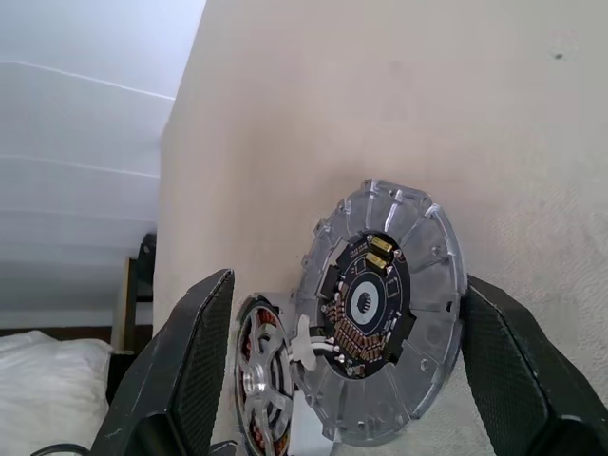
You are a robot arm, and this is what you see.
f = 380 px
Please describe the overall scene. Two black gripper fingers extend into view on either side of a round, transparent part with a dark circuit board at its centre. Beside it is a spoked metal part with copper-coloured windings, and both are in front of a plain, pale surface. White fabric and a paler panelled area are visible on the left.
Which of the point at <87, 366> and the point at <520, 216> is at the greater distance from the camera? The point at <87, 366>.
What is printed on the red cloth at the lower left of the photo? The cloth at the lower left is white rather than red, and no print is visible on it.
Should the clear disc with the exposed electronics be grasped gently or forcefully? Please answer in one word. Gently
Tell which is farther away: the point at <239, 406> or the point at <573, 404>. The point at <239, 406>.
